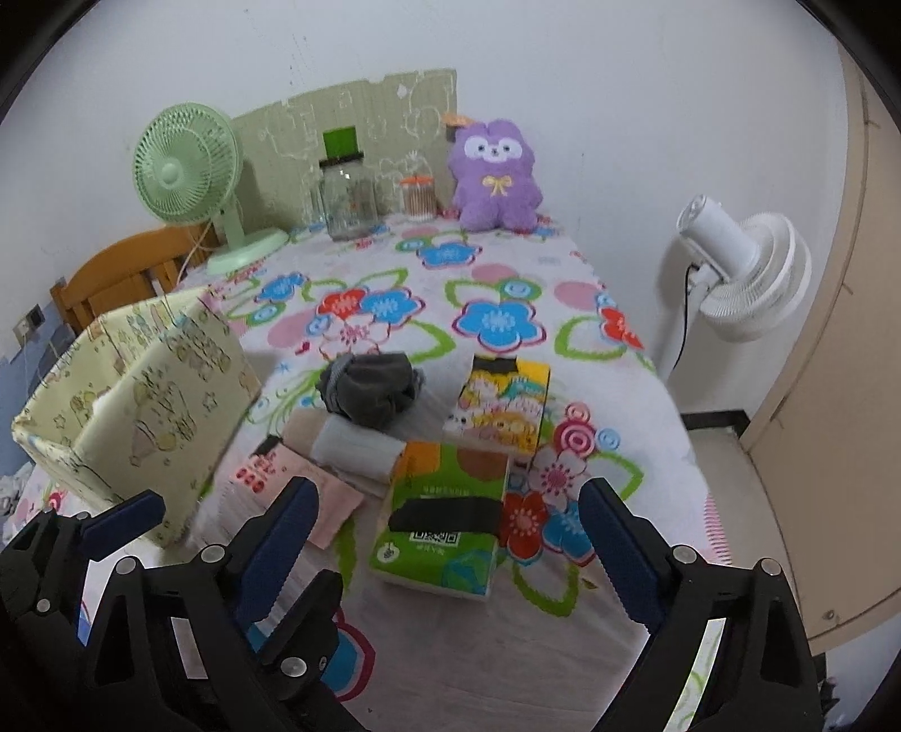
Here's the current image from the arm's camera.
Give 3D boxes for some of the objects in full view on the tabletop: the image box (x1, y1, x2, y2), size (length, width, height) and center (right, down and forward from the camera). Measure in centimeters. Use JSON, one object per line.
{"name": "dark gray cloth", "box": [316, 353, 424, 430], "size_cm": [5.4, 4.9, 3.7], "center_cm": [-5.1, 1.6, 21.8]}

